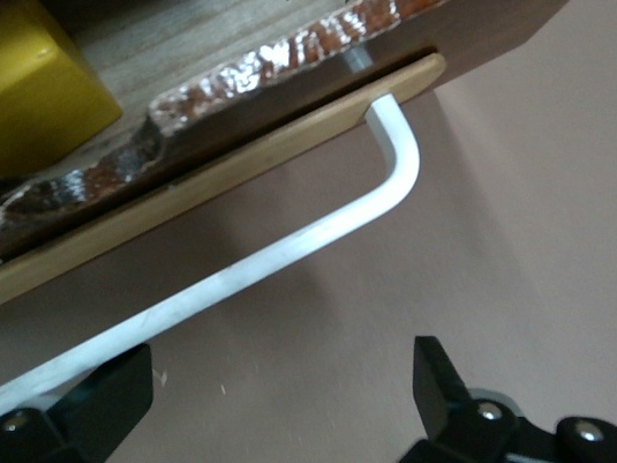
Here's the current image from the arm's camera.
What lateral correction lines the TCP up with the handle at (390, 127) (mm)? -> Right 35 millimetres.
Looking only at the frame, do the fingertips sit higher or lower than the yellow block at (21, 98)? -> Lower.
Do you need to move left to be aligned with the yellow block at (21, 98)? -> Yes.
